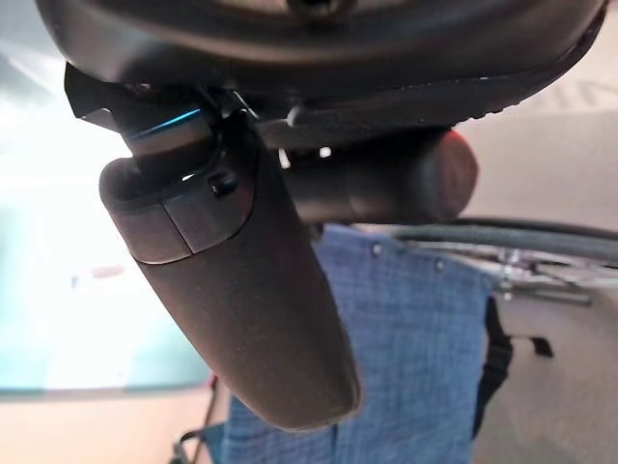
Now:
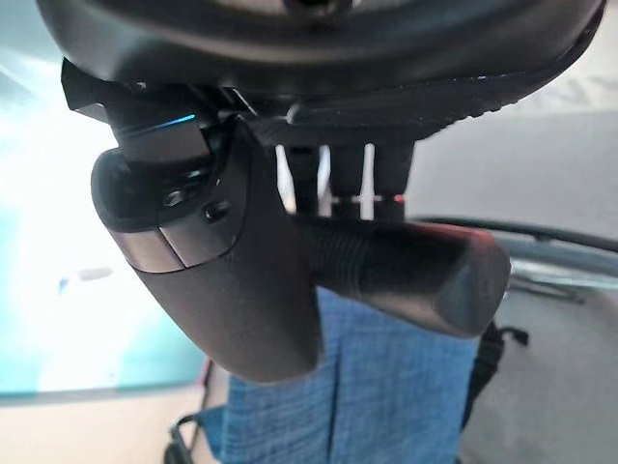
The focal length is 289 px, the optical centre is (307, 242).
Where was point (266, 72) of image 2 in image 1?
on the gripper
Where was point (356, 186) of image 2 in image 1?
moved
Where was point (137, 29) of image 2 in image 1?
on the gripper
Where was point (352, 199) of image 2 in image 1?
moved
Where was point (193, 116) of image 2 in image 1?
on the gripper
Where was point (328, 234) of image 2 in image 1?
moved
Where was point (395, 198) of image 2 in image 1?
moved
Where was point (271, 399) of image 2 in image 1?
hidden
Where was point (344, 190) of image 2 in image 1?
moved
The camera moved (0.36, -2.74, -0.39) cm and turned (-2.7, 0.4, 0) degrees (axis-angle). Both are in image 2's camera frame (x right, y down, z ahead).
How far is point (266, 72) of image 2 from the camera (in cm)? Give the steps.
Match in image 1: it moves with the camera, so can't triangulate
Depth ≈ 4.4 cm
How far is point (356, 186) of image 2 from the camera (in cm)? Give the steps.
Match in image 1: it moved, so can't triangulate
Depth ≈ 13.0 cm
